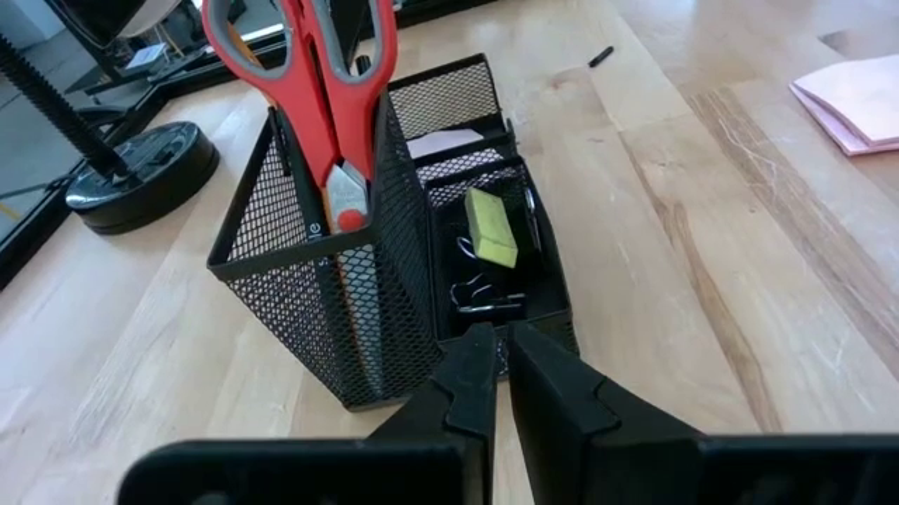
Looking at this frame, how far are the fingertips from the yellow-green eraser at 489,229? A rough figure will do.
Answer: 4 in from the fingertips.
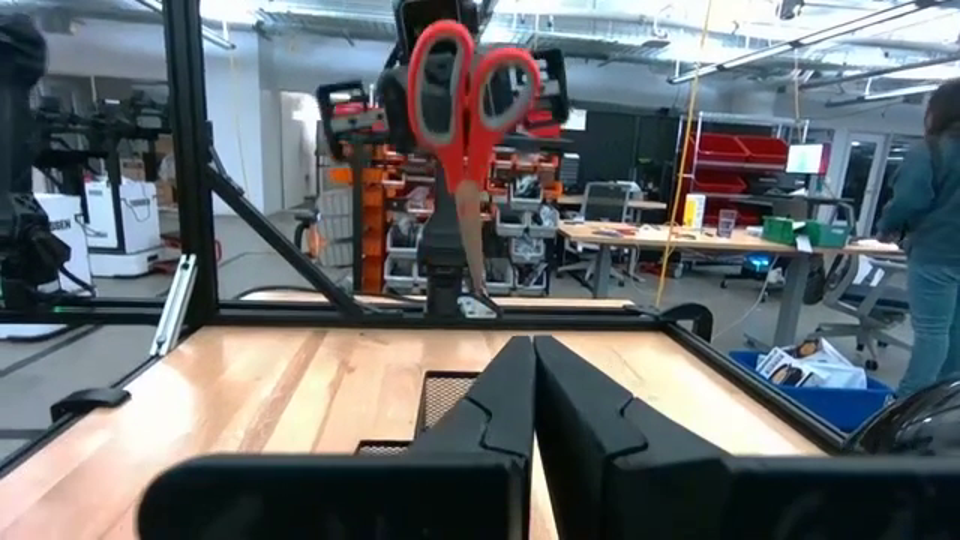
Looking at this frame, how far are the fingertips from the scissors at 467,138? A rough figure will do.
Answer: 8 in from the fingertips.
